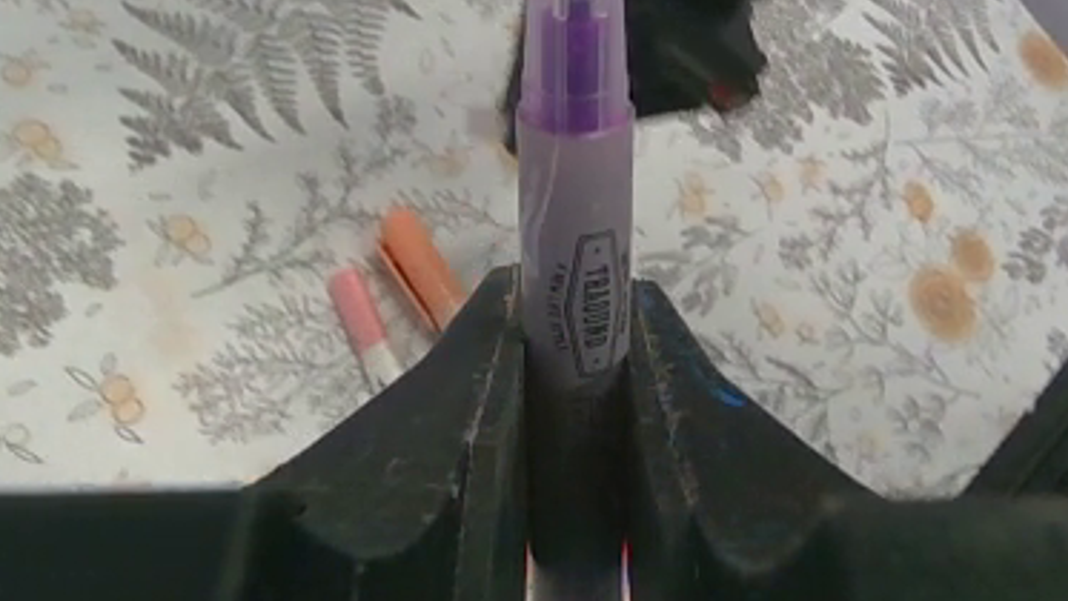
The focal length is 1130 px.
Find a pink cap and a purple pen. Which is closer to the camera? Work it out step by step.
Pink cap: pixel (353, 296), depth ≈ 40.4 cm
Purple pen: pixel (574, 124), depth ≈ 10.1 cm
Comparison: 10.1 < 40.4
Answer: purple pen
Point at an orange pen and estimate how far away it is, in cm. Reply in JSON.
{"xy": [422, 270], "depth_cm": 40.8}
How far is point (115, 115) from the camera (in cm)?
40.3
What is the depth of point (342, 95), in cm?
44.9
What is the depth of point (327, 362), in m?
0.40
